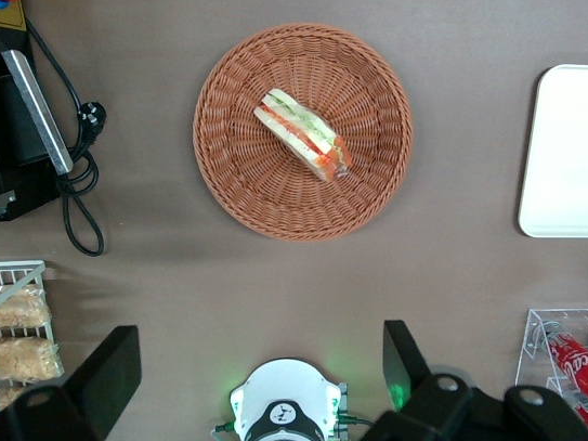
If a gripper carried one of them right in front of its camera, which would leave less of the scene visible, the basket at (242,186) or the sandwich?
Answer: the basket
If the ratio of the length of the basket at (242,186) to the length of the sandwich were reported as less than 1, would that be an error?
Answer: yes
